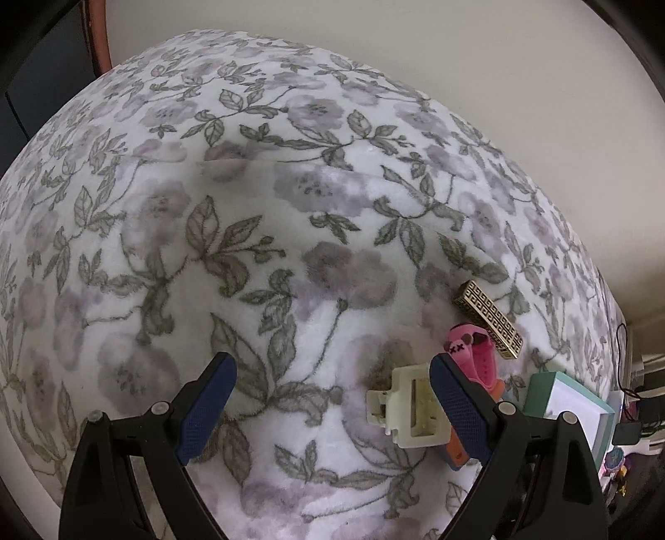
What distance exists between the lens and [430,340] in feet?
0.571

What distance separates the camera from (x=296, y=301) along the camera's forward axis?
16.4 centimetres

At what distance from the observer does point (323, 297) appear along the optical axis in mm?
168

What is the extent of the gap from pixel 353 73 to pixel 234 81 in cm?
17.2

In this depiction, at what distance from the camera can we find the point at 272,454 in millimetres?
130

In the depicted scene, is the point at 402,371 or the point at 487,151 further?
the point at 487,151

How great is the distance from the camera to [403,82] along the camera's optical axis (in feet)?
0.971

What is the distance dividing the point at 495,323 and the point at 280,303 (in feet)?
0.548

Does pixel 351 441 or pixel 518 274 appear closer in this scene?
pixel 351 441

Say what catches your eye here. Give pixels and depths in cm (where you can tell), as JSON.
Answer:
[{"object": "cream plastic clip", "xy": [410, 409], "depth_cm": 13.4}, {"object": "gold patterned bar", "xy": [491, 318], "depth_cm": 17.4}, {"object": "pink watch band", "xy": [474, 353]}, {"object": "teal-rimmed white tray", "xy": [540, 391]}]

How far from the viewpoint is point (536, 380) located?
17.4 centimetres

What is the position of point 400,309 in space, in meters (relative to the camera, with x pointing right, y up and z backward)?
(0.049, -0.017, -0.176)

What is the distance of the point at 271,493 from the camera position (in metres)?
0.120

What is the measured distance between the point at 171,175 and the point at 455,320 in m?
0.261

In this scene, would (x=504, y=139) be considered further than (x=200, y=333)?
Yes

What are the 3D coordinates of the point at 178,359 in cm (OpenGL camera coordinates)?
(-9.6, -4.7, -13.6)

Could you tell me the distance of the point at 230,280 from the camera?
6.24 inches

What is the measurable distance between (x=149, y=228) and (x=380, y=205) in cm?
18.3
